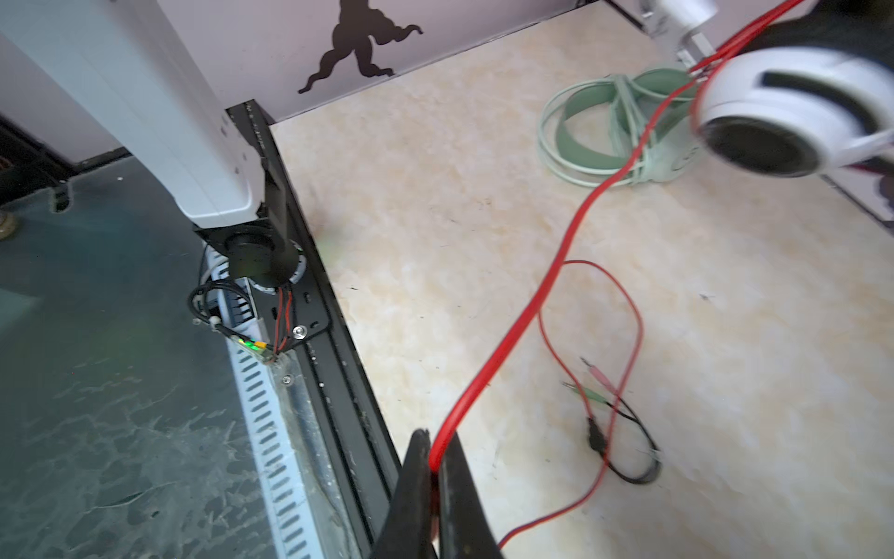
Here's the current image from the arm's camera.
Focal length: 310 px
> If the gripper traveled in a straight line from the camera to each object, which trip would be longer, the mint-green headphones at (x=582, y=166) or the back headphones at (x=796, y=111)?
the mint-green headphones
> A time-of-flight sensor at the camera times light round trips. Which gives the longer round trip: the back headphones at (x=796, y=111) or the mint-green headphones at (x=582, y=166)?
the mint-green headphones
